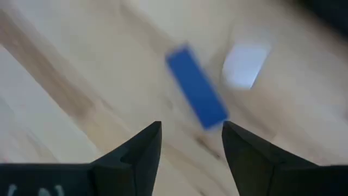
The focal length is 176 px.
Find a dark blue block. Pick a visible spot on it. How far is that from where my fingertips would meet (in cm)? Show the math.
Where the fingertips would meet: at (193, 129), depth ≈ 10.9 cm
Dark blue block: at (195, 102), depth ≈ 15.5 cm
Forward = object depth − fingertip depth = 15.5 − 10.9 = 4.6 cm
Right of the fingertips ≈ 0.7 cm
Down from the fingertips ≈ -1.6 cm
Straight-line distance = √(forward² + right² + down²) = √(4.6² + 0.7² + (-1.6)²) = 4.9 cm
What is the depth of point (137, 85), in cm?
17.0
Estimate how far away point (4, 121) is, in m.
0.19
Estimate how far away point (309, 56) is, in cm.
14.7
